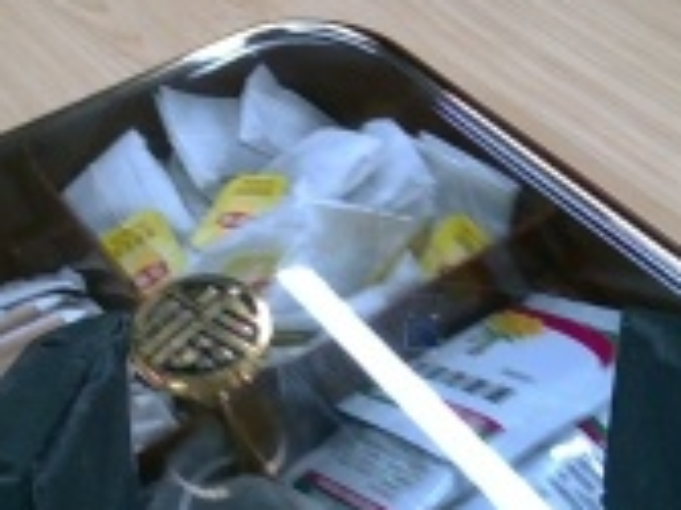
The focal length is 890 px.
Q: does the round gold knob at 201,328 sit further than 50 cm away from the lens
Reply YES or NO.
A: NO
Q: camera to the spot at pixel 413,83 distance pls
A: 31.1 cm
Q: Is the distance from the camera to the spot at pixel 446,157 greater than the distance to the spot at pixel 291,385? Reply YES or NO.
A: YES
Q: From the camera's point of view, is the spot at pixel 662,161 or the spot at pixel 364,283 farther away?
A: The spot at pixel 662,161
